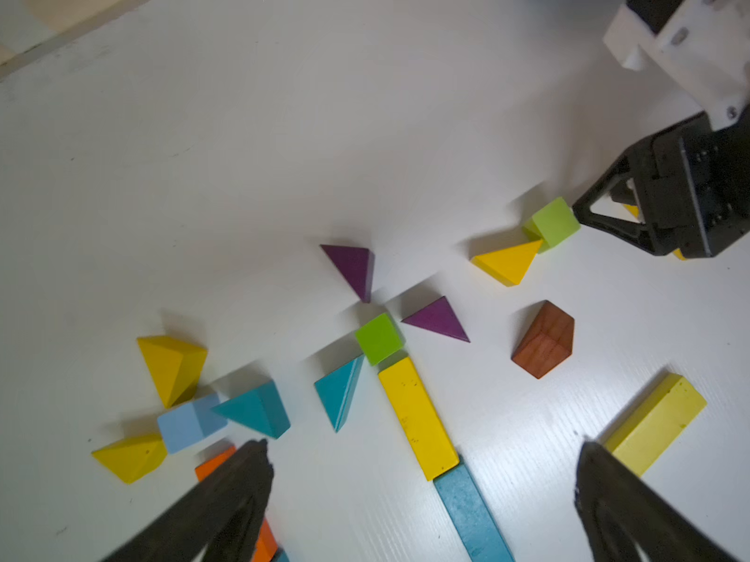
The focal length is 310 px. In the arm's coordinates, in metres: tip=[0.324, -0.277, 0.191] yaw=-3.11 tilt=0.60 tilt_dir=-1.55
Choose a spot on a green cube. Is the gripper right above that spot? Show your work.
Green cube: pixel (378, 336)
Going straight down, the gripper lands at: (421, 370)
Gap right in the picture: about -0.033 m
Gap up in the picture: about 0.028 m
Picture right, in the arm's axes = (cos(yaw), sin(yaw)) = (cos(-3.11), sin(-3.11)) = (-1.000, -0.032)
Picture up, in the arm's axes = (-sin(yaw), cos(yaw)) = (0.032, -1.000)
Move = gap right * picture right + gap up * picture up = -0.033 * (-1.000, -0.032) + 0.028 * (0.032, -1.000) = (0.034, -0.027) m
Target = tip + move = (0.324, -0.277) + (0.034, -0.027) = (0.358, -0.304) m
Length of the move = sqrt(0.034^2 + (-0.027)^2) = 0.043 m
Lined up (within 0.02 m)? 0.043 >= 0.02, so no
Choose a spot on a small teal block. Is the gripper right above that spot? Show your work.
Small teal block: pixel (456, 486)
Going straight down, the gripper lands at: (421, 370)
Gap right in the picture: about 0.028 m
Gap up in the picture: about -0.084 m
Picture right, in the arm's axes = (cos(yaw), sin(yaw)) = (cos(-3.11), sin(-3.11)) = (-1.000, -0.032)
Picture up, in the arm's axes = (-sin(yaw), cos(yaw)) = (0.032, -1.000)
Move = gap right * picture right + gap up * picture up = 0.028 * (-1.000, -0.032) + (-0.084) * (0.032, -1.000) = (-0.031, 0.083) m
Target = tip + move = (0.324, -0.277) + (-0.031, 0.083) = (0.293, -0.194) m
Length of the move = sqrt((-0.031)^2 + 0.083^2) = 0.089 m
Lined up (within 0.02 m)? 0.089 >= 0.02, so no
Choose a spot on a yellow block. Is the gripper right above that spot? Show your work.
Yellow block: pixel (428, 438)
Going straight down, the gripper lands at: (421, 370)
Gap right in the picture: about 0.006 m
Gap up in the picture: about -0.048 m
Picture right, in the arm's axes = (cos(yaw), sin(yaw)) = (cos(-3.11), sin(-3.11)) = (-1.000, -0.032)
Picture up, in the arm's axes = (-sin(yaw), cos(yaw)) = (0.032, -1.000)
Move = gap right * picture right + gap up * picture up = 0.006 * (-1.000, -0.032) + (-0.048) * (0.032, -1.000) = (-0.008, 0.048) m
Target = tip + move = (0.324, -0.277) + (-0.008, 0.048) = (0.316, -0.229) m
Length of the move = sqrt((-0.008)^2 + 0.048^2) = 0.049 m
Lined up (within 0.02 m)? 0.049 >= 0.02, so no
